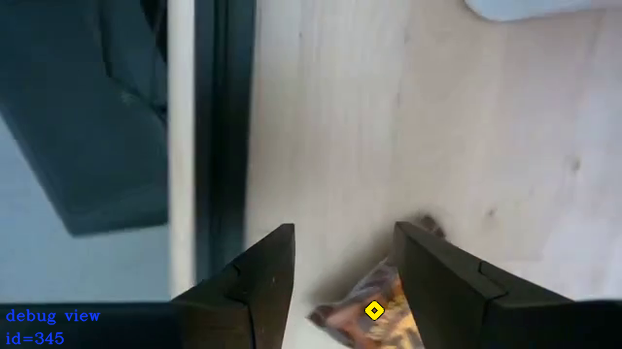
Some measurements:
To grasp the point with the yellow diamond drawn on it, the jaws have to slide right.
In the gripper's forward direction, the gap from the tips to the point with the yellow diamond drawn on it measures 2 cm.
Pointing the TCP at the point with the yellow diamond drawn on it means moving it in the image down.
